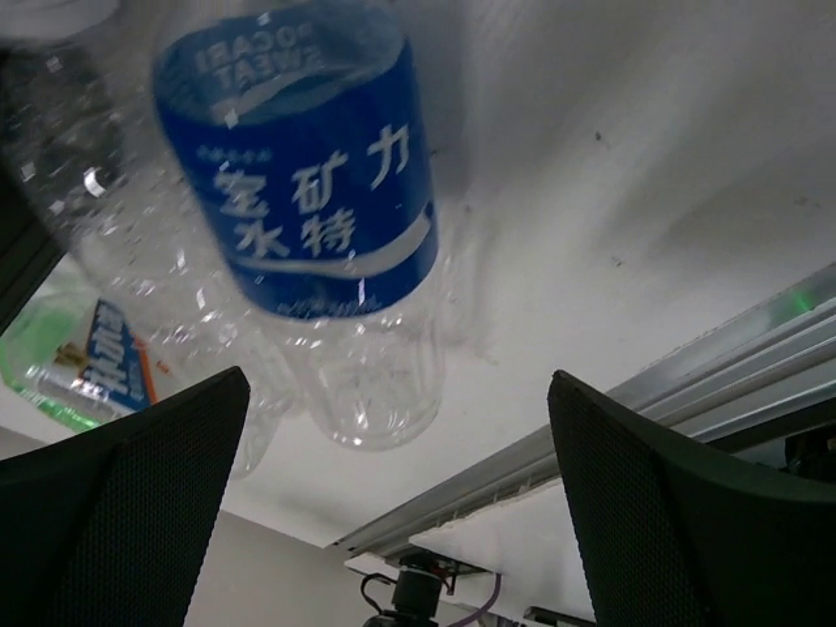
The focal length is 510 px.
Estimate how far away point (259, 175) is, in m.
0.11
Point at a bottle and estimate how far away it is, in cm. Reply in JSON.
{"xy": [289, 103], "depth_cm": 10.4}
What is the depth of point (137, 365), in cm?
31.3
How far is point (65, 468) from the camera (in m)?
0.08
